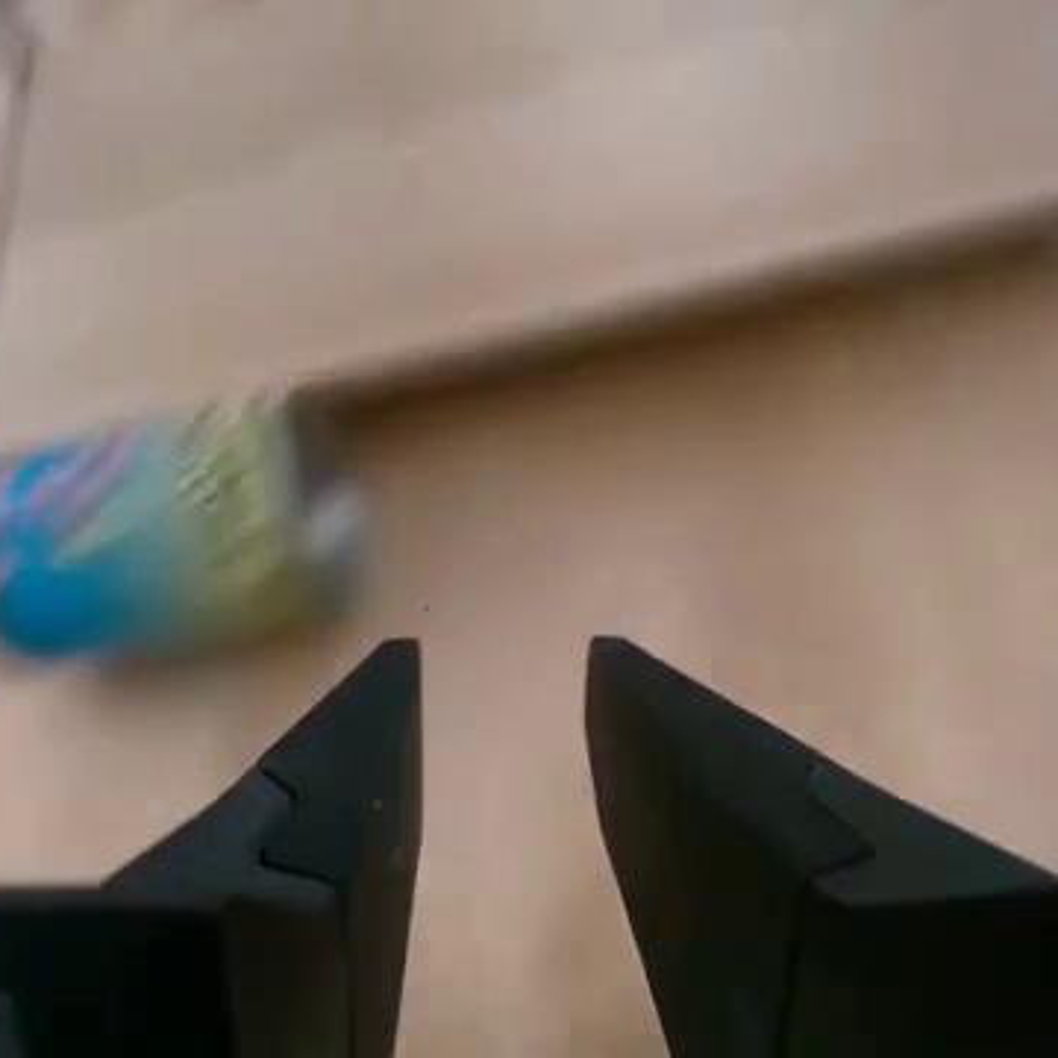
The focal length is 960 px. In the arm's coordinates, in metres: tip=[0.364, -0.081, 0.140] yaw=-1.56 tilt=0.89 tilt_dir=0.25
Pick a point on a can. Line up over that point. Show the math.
Can: pixel (157, 539)
Where the gripper would land: (647, 889)
Gap right in the picture ~ -0.112 m
Gap up in the picture ~ 0.081 m
Picture right, in the arm's axes = (cos(yaw), sin(yaw)) = (cos(-1.56), sin(-1.56)) = (0.011, -1.000)
Picture up, in the arm's axes = (-sin(yaw), cos(yaw)) = (1.000, 0.011)
Move = gap right * picture right + gap up * picture up = -0.112 * (0.011, -1.000) + 0.081 * (1.000, 0.011) = (0.080, 0.113) m
Target = tip + move = (0.364, -0.081) + (0.080, 0.113) = (0.444, 0.032) m
Length of the move = sqrt(0.080**2 + 0.113**2) = 0.138 m
Lined up already (within 0.02 m)? 0.138 >= 0.02, so no
